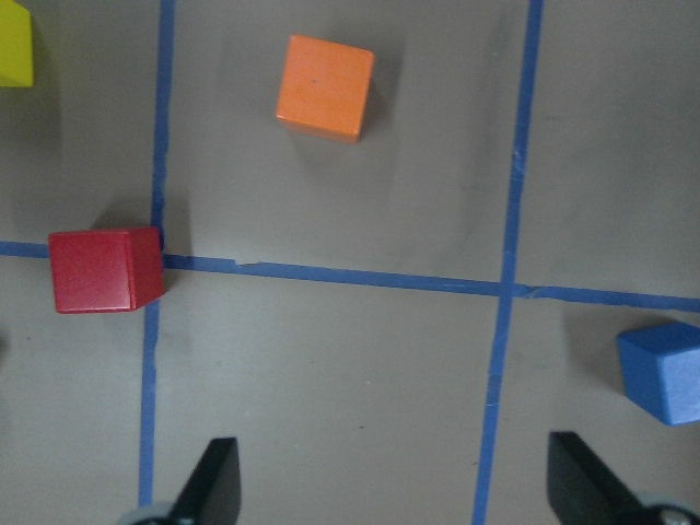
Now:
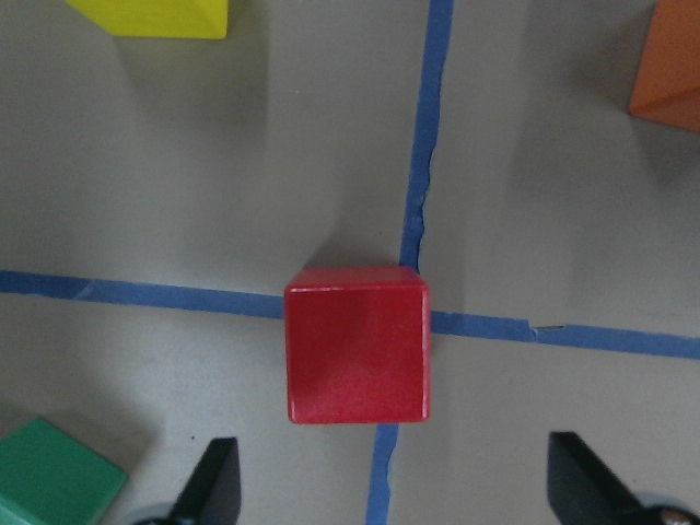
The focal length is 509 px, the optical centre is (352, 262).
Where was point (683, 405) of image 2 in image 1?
[338, 312]
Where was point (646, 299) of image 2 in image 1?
[308, 244]
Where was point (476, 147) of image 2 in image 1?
[193, 151]
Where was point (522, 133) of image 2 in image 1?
[221, 142]
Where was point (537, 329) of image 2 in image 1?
[240, 265]
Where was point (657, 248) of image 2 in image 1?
[312, 212]
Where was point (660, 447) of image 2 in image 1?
[326, 340]
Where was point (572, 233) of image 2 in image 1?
[257, 204]
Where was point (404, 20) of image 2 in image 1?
[142, 73]
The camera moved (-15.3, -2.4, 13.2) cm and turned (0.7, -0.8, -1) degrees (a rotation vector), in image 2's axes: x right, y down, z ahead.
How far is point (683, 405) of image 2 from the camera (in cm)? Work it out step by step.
Same point in image 1: (338, 312)
Lens distortion: small
Without the rotation = (338, 312) rotated by (-0.7, 0.8, 1) degrees = (344, 318)
Disparity in x = 344 − 683 = -339 px
Pixels from centre = 344 − 352 = -8 px
Depth = (focal length × move right − pixels from centre × move ahead) ÷ disparity = (509 × (-15.3) − (-8) × 13.2) ÷ (-339) = (-7787.7 − (-105.6)) ÷ (-339) = -7682.1 ÷ (-339) = 22.7 cm
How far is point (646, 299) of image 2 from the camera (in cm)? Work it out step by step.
Same point in image 1: (308, 244)
Lens distortion: small
Without the rotation = (308, 244) rotated by (-0.7, 0.8, 1) degrees = (315, 250)
Disparity in x = 315 − 646 = -331 px
Pixels from centre = 315 − 352 = -37 px
Depth = (focal length × move right − pixels from centre × move ahead) ÷ disparity = (509 × (-15.3) − (-37) × 13.2) ÷ (-331) = (-7787.7 − (-488.4)) ÷ (-331) = -7299.3 ÷ (-331) = 22.1 cm
